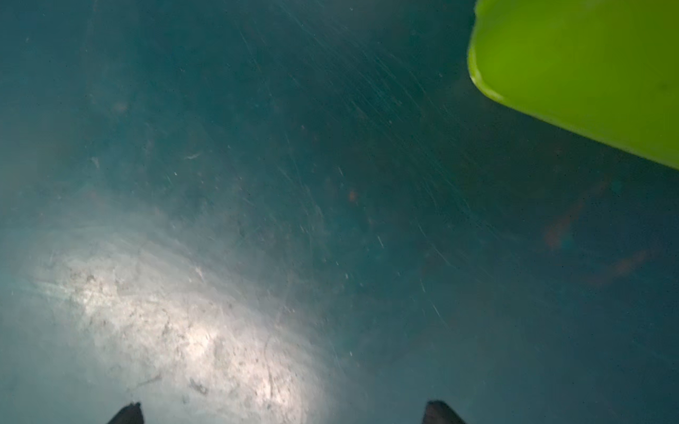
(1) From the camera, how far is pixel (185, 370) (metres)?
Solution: 0.233 m.
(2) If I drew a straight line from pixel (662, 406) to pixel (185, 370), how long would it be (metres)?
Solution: 0.326 m.
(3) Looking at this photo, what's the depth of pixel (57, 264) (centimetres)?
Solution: 21.7 cm.
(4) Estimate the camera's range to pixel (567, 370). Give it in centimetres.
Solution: 27.2 cm.
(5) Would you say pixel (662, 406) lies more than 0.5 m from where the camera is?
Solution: No.
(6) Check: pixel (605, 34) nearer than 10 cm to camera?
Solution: No.
